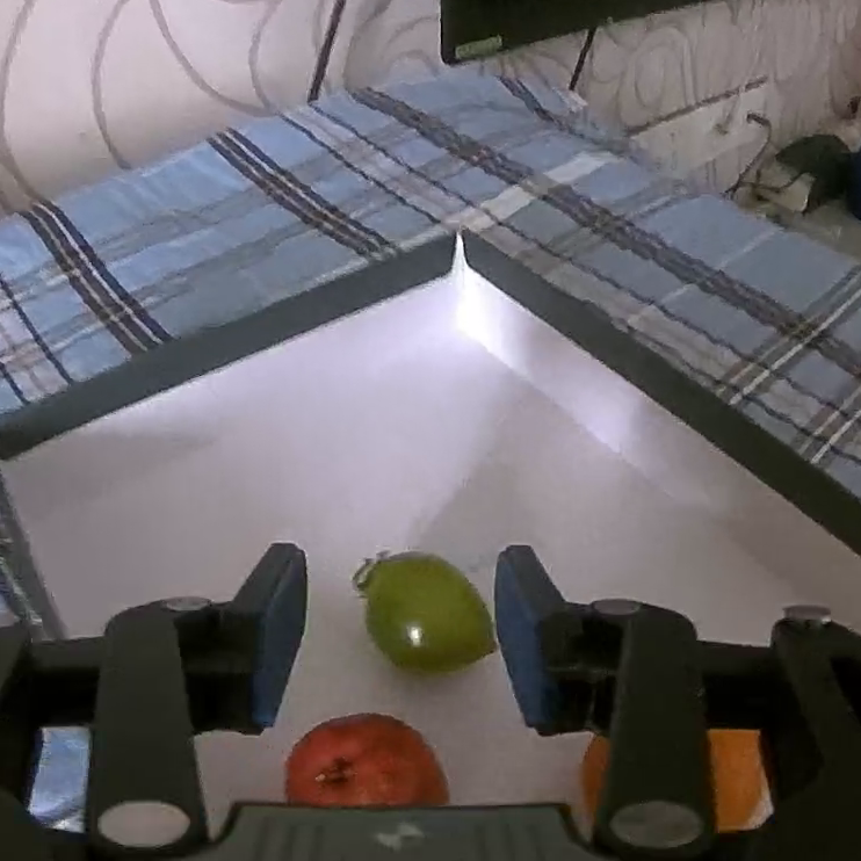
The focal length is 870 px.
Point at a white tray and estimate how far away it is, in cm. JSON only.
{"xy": [217, 471], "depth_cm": 26.0}
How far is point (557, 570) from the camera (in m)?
0.232
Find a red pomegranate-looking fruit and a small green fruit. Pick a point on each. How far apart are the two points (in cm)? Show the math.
Red pomegranate-looking fruit: pixel (367, 760), depth ≈ 15.8 cm
Small green fruit: pixel (427, 614), depth ≈ 19.4 cm
Offset in the image plane ≈ 2.4 cm
Depth offset = 19.4 - 15.8 = 3.6 cm
Distance = √(offset in the image plane² + depth offset²) = √(2.4² + 3.6²) = 4.3 cm
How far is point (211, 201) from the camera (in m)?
0.391
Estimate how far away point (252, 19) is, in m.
0.546
